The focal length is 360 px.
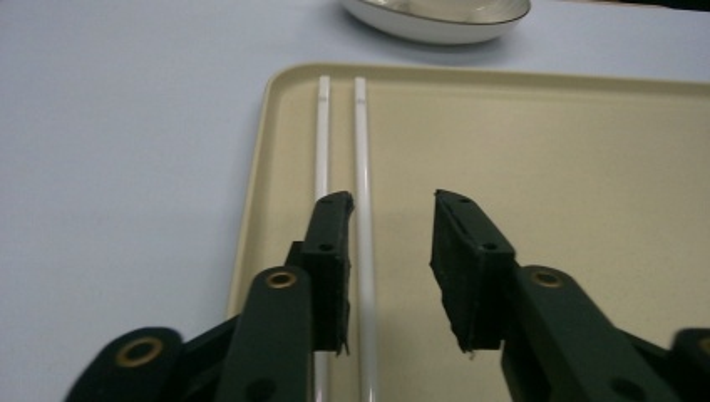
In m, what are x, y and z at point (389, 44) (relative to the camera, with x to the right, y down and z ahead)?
(0.028, -0.130, 0.301)

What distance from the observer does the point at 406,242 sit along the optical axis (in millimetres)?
155

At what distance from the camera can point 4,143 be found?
0.578 feet

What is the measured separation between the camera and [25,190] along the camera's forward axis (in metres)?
0.157

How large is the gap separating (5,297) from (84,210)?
41 millimetres

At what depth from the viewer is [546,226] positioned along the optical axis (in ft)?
0.555

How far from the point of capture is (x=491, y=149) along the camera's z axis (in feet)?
0.677

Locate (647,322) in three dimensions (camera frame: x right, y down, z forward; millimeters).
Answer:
(113, 47, 140)

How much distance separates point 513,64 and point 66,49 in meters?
0.330

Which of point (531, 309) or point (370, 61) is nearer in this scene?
point (531, 309)

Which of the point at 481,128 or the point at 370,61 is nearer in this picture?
the point at 481,128

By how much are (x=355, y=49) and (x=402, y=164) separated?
14.3 cm

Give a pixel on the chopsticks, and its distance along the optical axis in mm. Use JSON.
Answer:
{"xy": [360, 168], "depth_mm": 181}

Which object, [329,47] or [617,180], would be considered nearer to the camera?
[617,180]

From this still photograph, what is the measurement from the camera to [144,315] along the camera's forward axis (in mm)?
124

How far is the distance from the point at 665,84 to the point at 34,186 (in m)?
0.395

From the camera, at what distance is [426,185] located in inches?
7.11

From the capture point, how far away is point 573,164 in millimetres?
204
